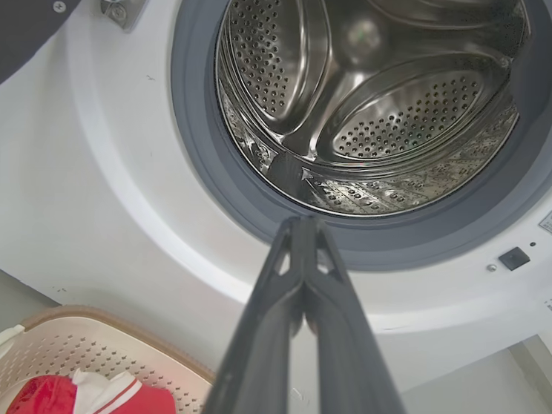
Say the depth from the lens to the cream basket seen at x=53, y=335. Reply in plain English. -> Looks like 40.8 cm.
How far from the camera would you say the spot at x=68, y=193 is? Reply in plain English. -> 39.0 cm.
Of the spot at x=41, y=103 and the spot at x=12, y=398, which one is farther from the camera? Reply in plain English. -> The farther one is the spot at x=12, y=398.
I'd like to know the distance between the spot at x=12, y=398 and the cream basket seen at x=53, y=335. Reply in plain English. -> ~10.4 cm
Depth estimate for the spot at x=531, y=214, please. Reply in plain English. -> Maybe 31.7 cm.
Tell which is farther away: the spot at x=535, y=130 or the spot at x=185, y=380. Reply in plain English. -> The farther one is the spot at x=185, y=380.
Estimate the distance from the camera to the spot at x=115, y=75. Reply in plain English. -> Depth: 32.8 cm.
